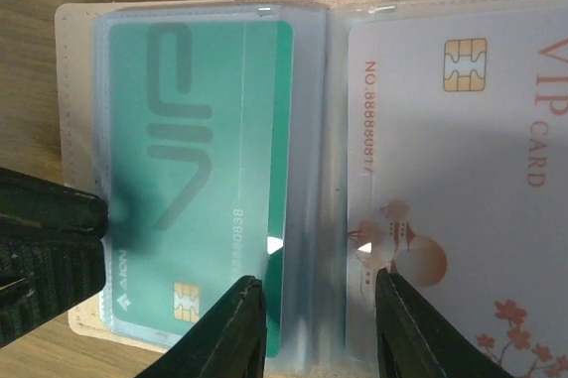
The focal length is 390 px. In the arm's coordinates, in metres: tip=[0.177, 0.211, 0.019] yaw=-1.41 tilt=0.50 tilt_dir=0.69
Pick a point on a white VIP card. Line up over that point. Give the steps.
White VIP card: pixel (480, 112)
Spot straight below the gripper: (327, 289)
Error right in the picture ≈ 0.037 m
Error up in the picture ≈ 0.045 m
Picture right, in the arm's axes = (cos(yaw), sin(yaw)) = (cos(-1.41), sin(-1.41)) = (0.160, -0.987)
Picture up, in the arm's axes = (-sin(yaw), cos(yaw)) = (0.987, 0.160)
Move = error right × picture right + error up × picture up = 0.037 × (0.160, -0.987) + 0.045 × (0.987, 0.160) = (0.050, -0.029) m
Target = tip + move = (0.177, 0.211) + (0.050, -0.029) = (0.227, 0.182) m
Length of the move = √(0.050² + (-0.029)²) = 0.058 m
Lined up before the move (within 0.02 m)? 0.058 ≥ 0.02, so no
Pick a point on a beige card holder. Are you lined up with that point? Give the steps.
Beige card holder: pixel (73, 18)
Spot straight below the gripper: (327, 289)
Error right in the picture ≈ -0.083 m
Error up in the picture ≈ 0.079 m
Picture right, in the arm's axes = (cos(yaw), sin(yaw)) = (cos(-1.41), sin(-1.41)) = (0.160, -0.987)
Picture up, in the arm's axes = (-sin(yaw), cos(yaw)) = (0.987, 0.160)
Move = error right × picture right + error up × picture up = -0.083 × (0.160, -0.987) + 0.079 × (0.987, 0.160) = (0.065, 0.095) m
Target = tip + move = (0.177, 0.211) + (0.065, 0.095) = (0.242, 0.306) m
Length of the move = √(0.065² + 0.095²) = 0.115 m
Lined up (within 0.02 m)? 0.115 ≥ 0.02, so no
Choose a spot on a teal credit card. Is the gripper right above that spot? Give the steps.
Teal credit card: pixel (200, 97)
Spot straight below the gripper: (327, 289)
Error right in the picture ≈ -0.032 m
Error up in the picture ≈ 0.051 m
Picture right, in the arm's axes = (cos(yaw), sin(yaw)) = (cos(-1.41), sin(-1.41)) = (0.160, -0.987)
Picture up, in the arm's axes = (-sin(yaw), cos(yaw)) = (0.987, 0.160)
Move = error right × picture right + error up × picture up = -0.032 × (0.160, -0.987) + 0.051 × (0.987, 0.160) = (0.045, 0.040) m
Target = tip + move = (0.177, 0.211) + (0.045, 0.040) = (0.222, 0.251) m
Length of the move = √(0.045² + 0.040²) = 0.060 m
Lined up (within 0.02 m)? 0.060 ≥ 0.02, so no
